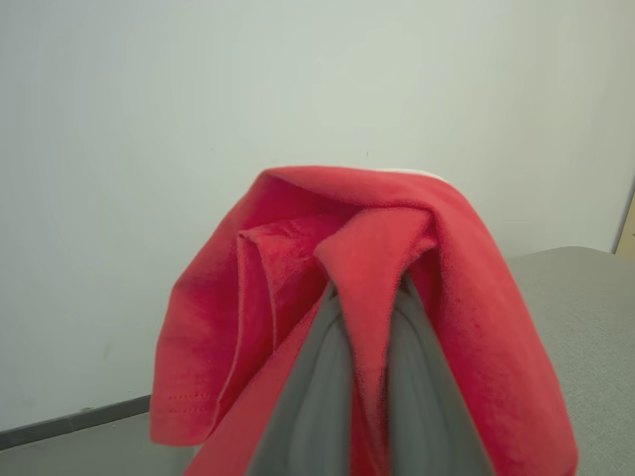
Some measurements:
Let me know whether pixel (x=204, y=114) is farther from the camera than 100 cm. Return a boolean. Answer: false
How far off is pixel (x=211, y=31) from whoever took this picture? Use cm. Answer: I'd estimate 61.3 cm.
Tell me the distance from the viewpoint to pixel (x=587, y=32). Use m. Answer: Maybe 0.775 m.
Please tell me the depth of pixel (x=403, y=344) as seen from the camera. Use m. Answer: About 0.069 m from the camera.
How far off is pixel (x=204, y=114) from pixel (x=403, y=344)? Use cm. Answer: My estimate is 67.6 cm.
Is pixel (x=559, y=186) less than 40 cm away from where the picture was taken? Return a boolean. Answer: false
